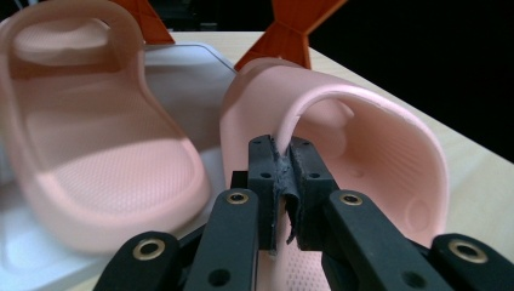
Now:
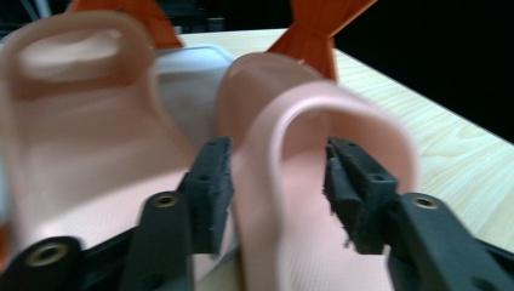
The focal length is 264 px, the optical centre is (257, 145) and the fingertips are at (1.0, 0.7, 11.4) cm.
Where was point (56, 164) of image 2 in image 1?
[52, 129]
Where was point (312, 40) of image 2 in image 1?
[289, 37]
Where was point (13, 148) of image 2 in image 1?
[13, 116]
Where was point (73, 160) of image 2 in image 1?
[67, 127]
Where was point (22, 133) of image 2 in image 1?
[19, 106]
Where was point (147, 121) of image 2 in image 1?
[135, 100]
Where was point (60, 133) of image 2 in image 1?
[55, 106]
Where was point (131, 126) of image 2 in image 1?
[120, 104]
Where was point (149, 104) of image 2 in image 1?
[138, 86]
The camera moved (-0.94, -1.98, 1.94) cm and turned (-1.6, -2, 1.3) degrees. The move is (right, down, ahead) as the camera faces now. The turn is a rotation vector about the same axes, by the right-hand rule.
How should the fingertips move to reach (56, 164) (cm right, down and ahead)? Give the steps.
Same point in image 1: (52, 129)
Lens distortion: small
Without the rotation = (52, 129) rotated by (1.6, 2, -1.3) degrees = (66, 127)
Parallax in y = 127 - 164 = -37 px
Pixels from centre = 127 - 145 = -18 px
Depth = (focal length * move down - pixels from centre * move ahead) / parallax = (264 * (-1.98) - (-18) * 1.94) / (-37) = (-522.72 - (-34.92)) / (-37) = -487.8 / (-37) = 13.2 cm
Right of the camera ~ -10.2 cm
Down from the camera ~ 0.9 cm
From the fingertips = (right, down, depth) - fingertips = (-10.2, 0.9, 13.2) - (1.0, 0.7, 11.4) = (-11.2, 0.2, 1.8) cm
Would the fingertips close on that exact spot? no
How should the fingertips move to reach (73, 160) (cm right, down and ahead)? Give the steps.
Same point in image 1: (67, 127)
Lens distortion: small
Without the rotation = (67, 127) rotated by (1.6, 2, -1.3) degrees = (80, 124)
Parallax in y = 124 - 160 = -36 px
Pixels from centre = 124 - 145 = -21 px
Depth = (focal length * move down - pixels from centre * move ahead) / parallax = (264 * (-1.98) - (-21) * 1.94) / (-36) = (-522.72 - (-40.74)) / (-36) = -481.98 / (-36) = 13.4 cm
Right of the camera = (x - centre x) * depth / focal length = (73 - 257) * 13.4 / 264 = -9.3 cm
Down from the camera = (y - centre y) * depth / focal length = (160 - 145) * 13.4 / 264 = 0.8 cm
From the fingertips = (right, down, depth) - fingertips = (-9.3, 0.8, 13.4) - (1.0, 0.7, 11.4) = (-10.3, 0.1, 2.0) cm
Would the fingertips close on that exact spot? no
